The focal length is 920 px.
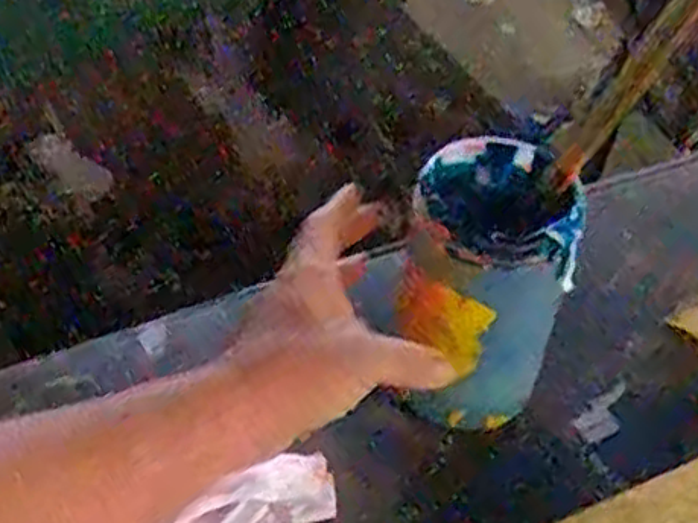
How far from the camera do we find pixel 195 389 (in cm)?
44.6

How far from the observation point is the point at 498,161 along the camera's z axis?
562 mm

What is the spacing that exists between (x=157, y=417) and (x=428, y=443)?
22.0 centimetres

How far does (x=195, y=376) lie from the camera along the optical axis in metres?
0.455

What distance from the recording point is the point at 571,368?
63.6 centimetres

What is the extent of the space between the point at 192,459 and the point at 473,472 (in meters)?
0.232

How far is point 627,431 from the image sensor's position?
2.058 feet

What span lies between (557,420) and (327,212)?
20.9 centimetres

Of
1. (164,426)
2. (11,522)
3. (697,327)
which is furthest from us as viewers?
(697,327)

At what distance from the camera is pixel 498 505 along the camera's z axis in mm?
605

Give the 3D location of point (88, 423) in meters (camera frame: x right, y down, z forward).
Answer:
(-0.119, 0.074, 0.418)

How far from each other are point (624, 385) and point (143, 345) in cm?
33.6

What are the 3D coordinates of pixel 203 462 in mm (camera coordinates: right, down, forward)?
(-70, 97, 440)

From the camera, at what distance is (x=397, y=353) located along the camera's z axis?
0.484 m

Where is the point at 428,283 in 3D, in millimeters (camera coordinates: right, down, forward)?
(46, 13, 538)

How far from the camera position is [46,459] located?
403 millimetres

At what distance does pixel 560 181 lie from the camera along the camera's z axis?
0.526 metres

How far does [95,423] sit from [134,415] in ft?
0.062

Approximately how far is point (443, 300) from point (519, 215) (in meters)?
0.072

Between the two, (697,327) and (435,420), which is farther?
(697,327)

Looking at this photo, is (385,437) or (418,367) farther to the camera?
(385,437)

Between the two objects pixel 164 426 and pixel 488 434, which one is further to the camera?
pixel 488 434

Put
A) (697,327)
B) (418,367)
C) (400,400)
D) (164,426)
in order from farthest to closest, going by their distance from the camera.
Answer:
1. (697,327)
2. (400,400)
3. (418,367)
4. (164,426)
